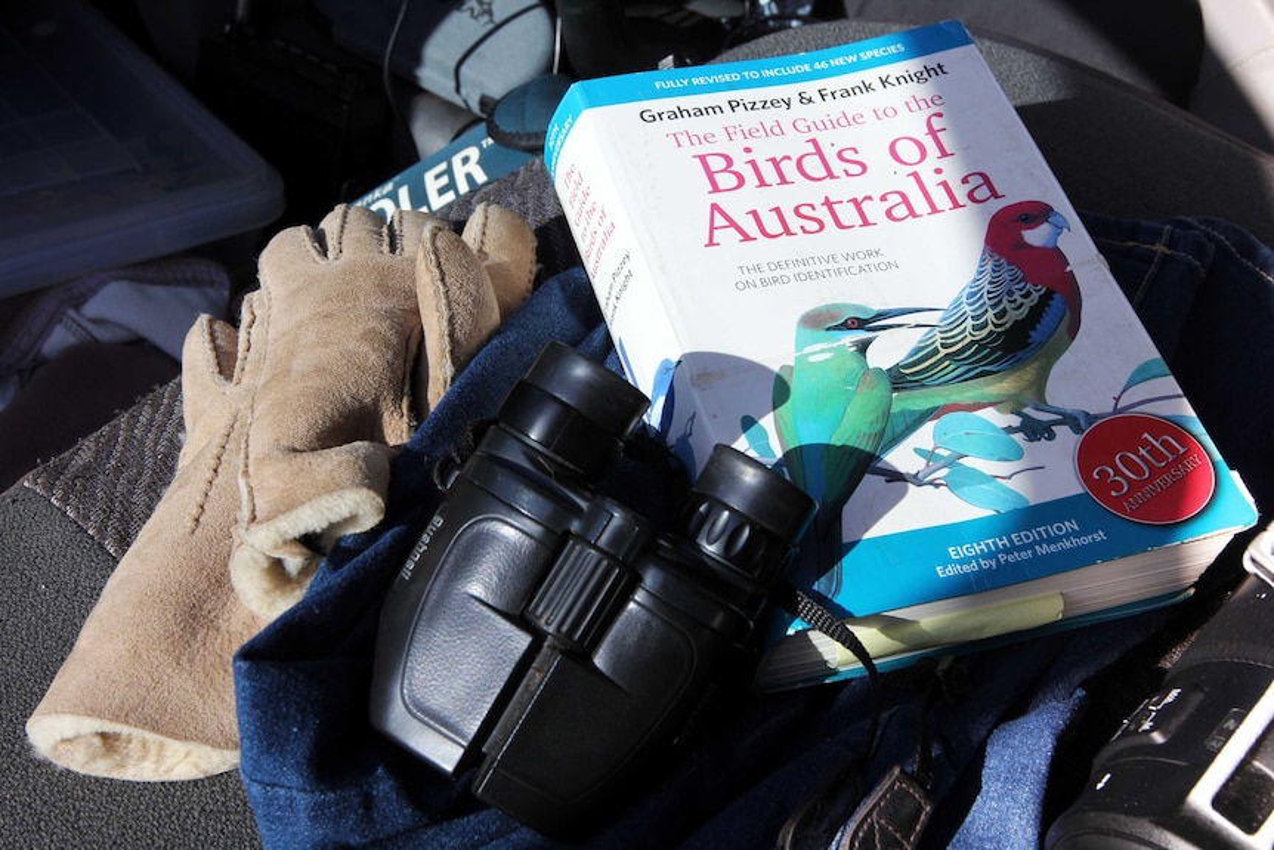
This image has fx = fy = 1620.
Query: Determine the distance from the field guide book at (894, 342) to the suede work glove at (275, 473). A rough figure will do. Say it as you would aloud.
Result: Twenty-one centimetres
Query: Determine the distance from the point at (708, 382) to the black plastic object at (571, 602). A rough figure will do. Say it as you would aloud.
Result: Ten centimetres
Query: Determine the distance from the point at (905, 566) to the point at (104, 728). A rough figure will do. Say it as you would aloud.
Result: Twenty-five centimetres
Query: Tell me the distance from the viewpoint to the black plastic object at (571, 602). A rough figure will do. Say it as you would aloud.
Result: Forty-eight centimetres
